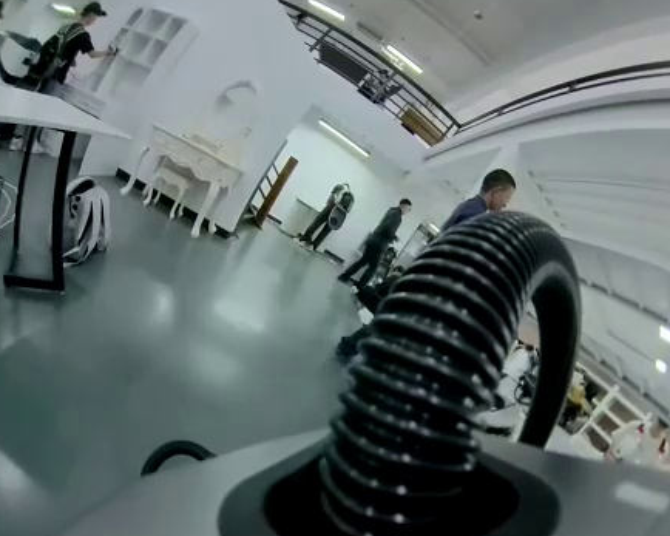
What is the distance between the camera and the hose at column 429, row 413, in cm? 5.3 centimetres
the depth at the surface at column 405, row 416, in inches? 2.1 inches
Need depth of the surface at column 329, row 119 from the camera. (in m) 4.586 metres
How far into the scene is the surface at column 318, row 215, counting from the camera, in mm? 4608 millimetres
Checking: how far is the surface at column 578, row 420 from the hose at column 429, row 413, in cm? 118.3 centimetres
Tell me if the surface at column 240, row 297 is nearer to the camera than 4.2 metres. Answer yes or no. Yes
